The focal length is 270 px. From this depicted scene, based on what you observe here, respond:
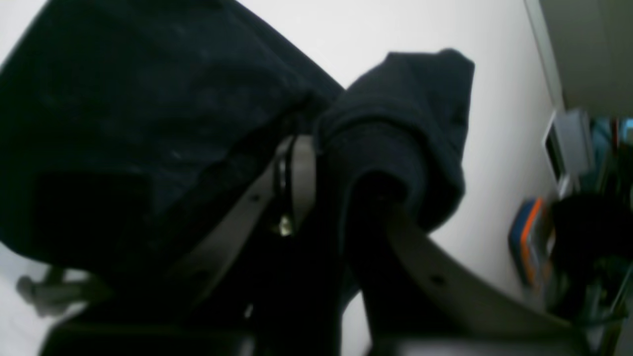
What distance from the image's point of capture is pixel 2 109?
13.7 centimetres

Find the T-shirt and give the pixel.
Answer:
(149, 99)
